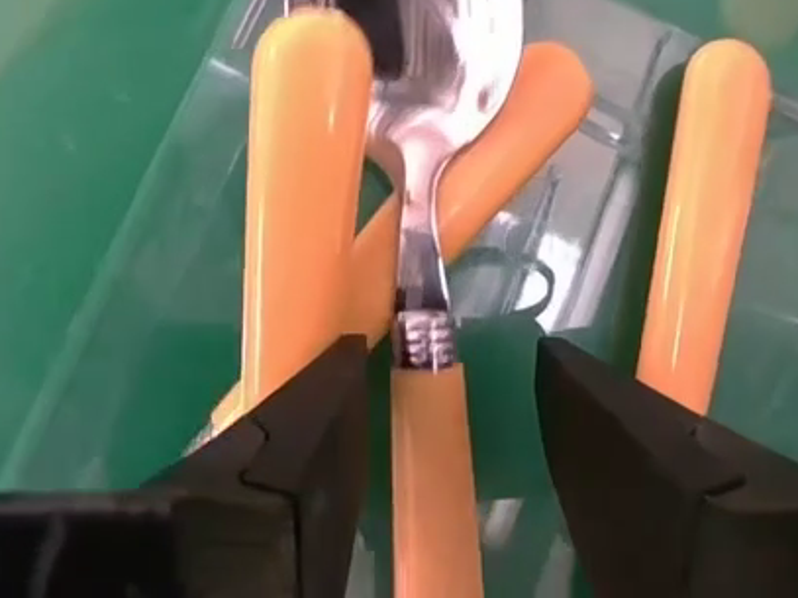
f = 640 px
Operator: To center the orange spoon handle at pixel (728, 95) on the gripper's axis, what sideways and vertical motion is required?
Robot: 46 mm to the right; 44 mm up
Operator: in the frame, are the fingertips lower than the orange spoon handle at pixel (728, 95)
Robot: yes
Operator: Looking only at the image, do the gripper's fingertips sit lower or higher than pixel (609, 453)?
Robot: higher
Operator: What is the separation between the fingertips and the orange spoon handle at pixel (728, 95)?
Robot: 64 mm
